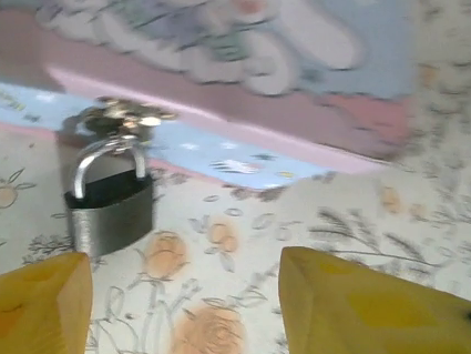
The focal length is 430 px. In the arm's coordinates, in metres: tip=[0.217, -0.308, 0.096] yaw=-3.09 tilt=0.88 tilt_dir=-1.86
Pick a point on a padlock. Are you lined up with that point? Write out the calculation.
Padlock: at (111, 210)
Going straight down, the gripper lands at: (108, 275)
Gap right in the picture ≈ -0.006 m
Gap up in the picture ≈ 0.020 m
Picture right, in the arm's axes = (cos(yaw), sin(yaw)) = (cos(-3.09), sin(-3.09)) = (-0.999, -0.052)
Picture up, in the arm's axes = (-sin(yaw), cos(yaw)) = (0.052, -0.999)
Move = gap right × picture right + gap up × picture up = -0.006 × (-0.999, -0.052) + 0.020 × (0.052, -0.999) = (0.007, -0.020) m
Goal = tip + move = (0.217, -0.308) + (0.007, -0.020) = (0.224, -0.328) m
Length of the move = √(0.007² + (-0.020)²) = 0.021 m
Lined up (within 0.02 m)? 0.021 ≥ 0.02, so no
